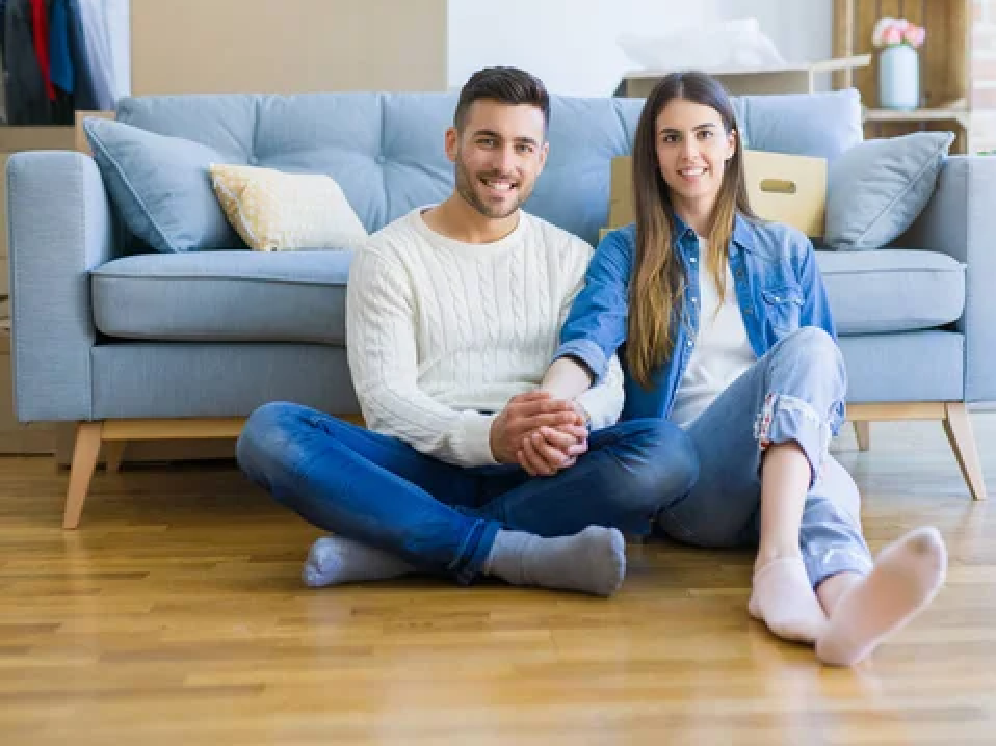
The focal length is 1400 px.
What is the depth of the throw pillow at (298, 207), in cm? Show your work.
Opposite edges: (219, 204), (359, 219)
Physical span: about 27.9 cm
Span in pixels = sqrt((359 - 219)^2 + (219 - 204)^2) = 141 px
Depth = focal length * physical span / span in pixels = 1400 * 27.9 / 141 = 277.0 cm
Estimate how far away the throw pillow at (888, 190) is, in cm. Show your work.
Opposite edges: (829, 165), (943, 164)
Physical span: about 22.4 cm
Span in pixels = sqrt((943 - 829)^2 + (165 - 164)^2) = 114 px
Depth = focal length * physical span / span in pixels = 1400 * 22.4 / 114 = 275.1 cm
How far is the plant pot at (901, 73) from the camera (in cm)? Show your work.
Opposite edges: (898, 44), (900, 110)
Physical span: about 21.5 cm
Span in pixels = sqrt((900 - 898)^2 + (110 - 44)^2) = 66 px
Depth = focal length * physical span / span in pixels = 1400 * 21.5 / 66 = 456.1 cm
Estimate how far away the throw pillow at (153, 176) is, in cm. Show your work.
Opposite edges: (85, 121), (241, 246)
Physical span: about 38.1 cm
Span in pixels = sqrt((241 - 85)^2 + (246 - 121)^2) = 200 px
Depth = focal length * physical span / span in pixels = 1400 * 38.1 / 200 = 266.7 cm
